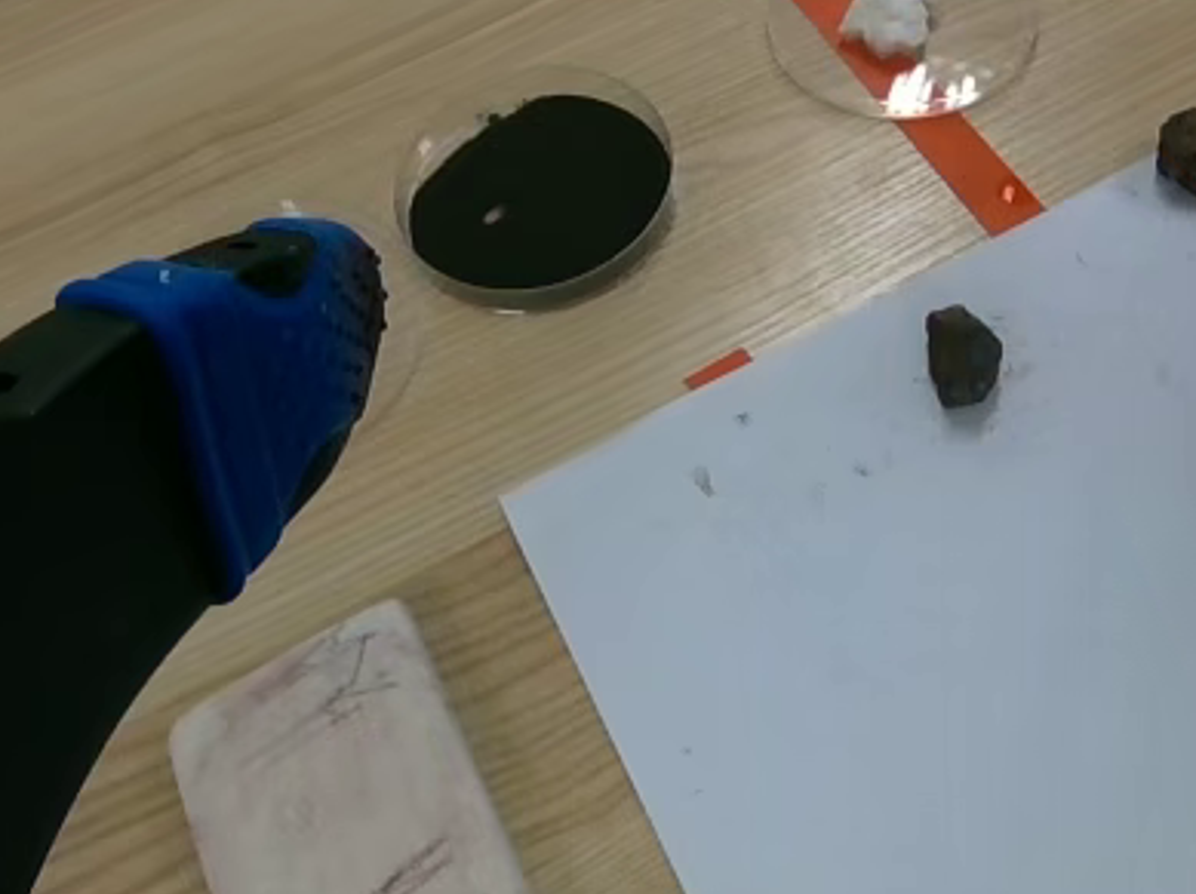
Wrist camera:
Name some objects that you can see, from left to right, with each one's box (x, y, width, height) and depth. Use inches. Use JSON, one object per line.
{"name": "petri dish", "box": [264, 197, 160, 233], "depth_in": 14.1}
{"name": "petri dish", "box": [394, 68, 279, 242], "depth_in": 15.1}
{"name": "dark brown rock", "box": [925, 304, 77, 105], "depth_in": 12.7}

